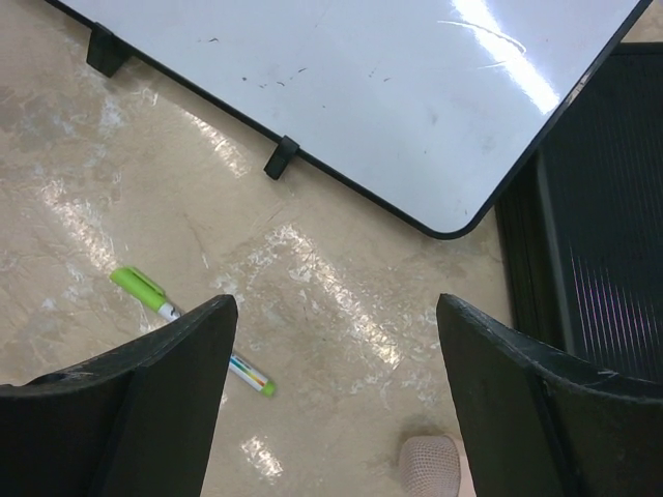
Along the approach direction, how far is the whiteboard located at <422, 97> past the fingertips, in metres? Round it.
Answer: approximately 0.16m
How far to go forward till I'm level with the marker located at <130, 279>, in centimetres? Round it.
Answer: approximately 9cm
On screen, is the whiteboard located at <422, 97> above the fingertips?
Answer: yes
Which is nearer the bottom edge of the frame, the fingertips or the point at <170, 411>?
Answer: the point at <170, 411>
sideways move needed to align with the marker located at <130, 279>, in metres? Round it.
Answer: 0.15m to the left
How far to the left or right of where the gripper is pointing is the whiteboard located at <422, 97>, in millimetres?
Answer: 54mm to the right
